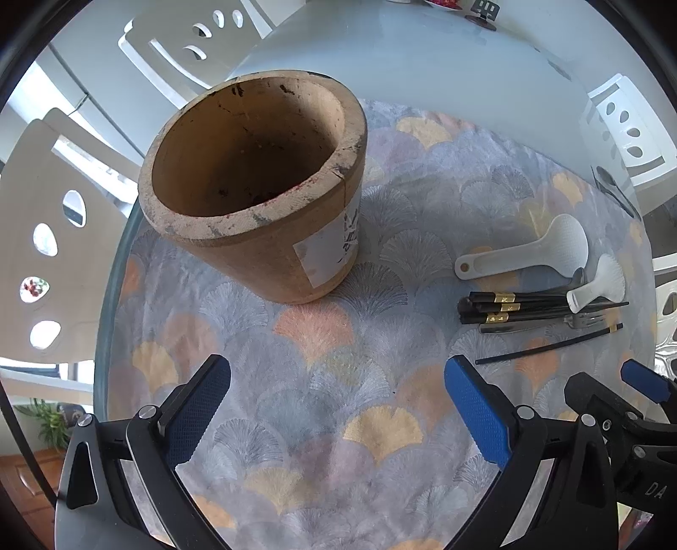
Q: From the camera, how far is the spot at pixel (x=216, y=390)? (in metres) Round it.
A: ~0.09 metres.
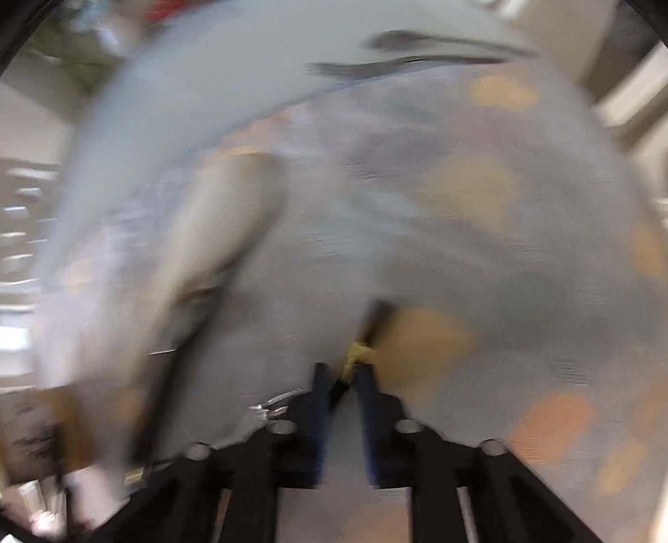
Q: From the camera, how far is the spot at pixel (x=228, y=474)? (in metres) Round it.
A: ~0.06 metres.
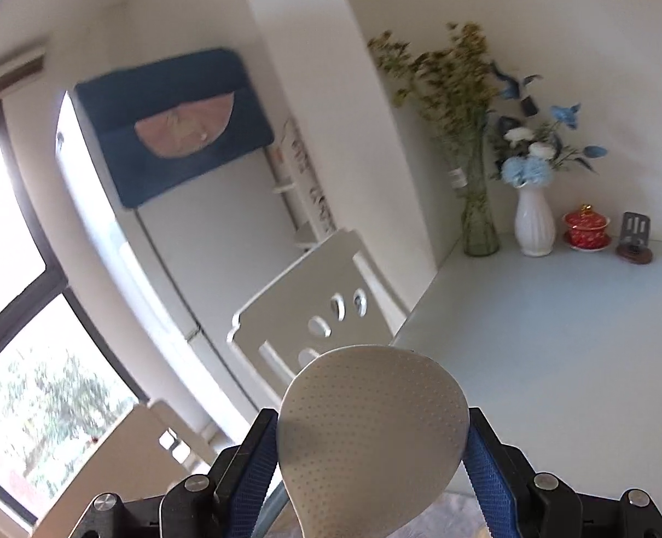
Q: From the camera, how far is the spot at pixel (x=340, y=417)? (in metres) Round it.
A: ~0.10 metres.
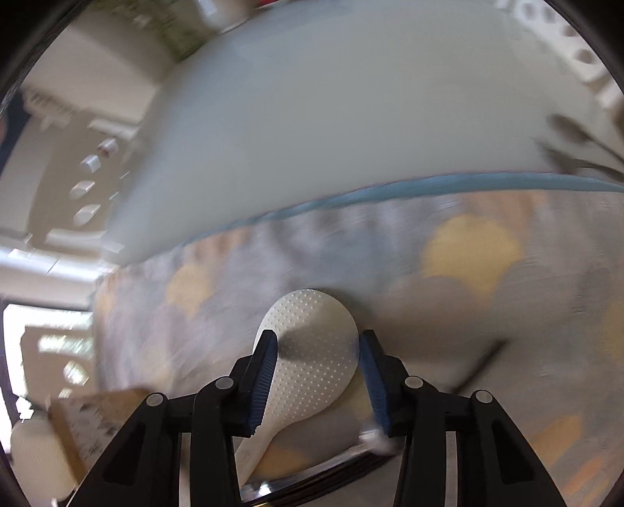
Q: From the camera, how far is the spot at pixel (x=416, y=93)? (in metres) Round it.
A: ~0.14 metres.
